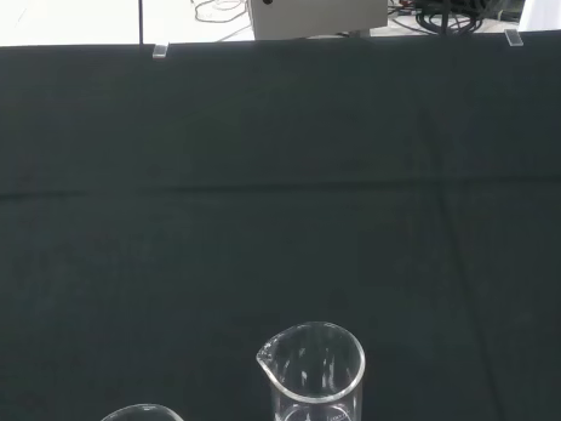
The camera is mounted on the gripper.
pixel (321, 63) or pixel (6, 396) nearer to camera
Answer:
Pixel (6, 396).
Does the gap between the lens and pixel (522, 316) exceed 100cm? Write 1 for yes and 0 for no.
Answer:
0
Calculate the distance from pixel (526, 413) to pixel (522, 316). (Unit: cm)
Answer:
10.1cm.
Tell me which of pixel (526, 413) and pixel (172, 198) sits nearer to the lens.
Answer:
Pixel (526, 413).
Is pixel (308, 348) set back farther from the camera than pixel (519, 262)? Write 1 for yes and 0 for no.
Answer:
0
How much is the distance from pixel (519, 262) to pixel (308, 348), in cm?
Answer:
26.9cm.
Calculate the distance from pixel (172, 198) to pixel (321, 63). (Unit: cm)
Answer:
32.8cm.
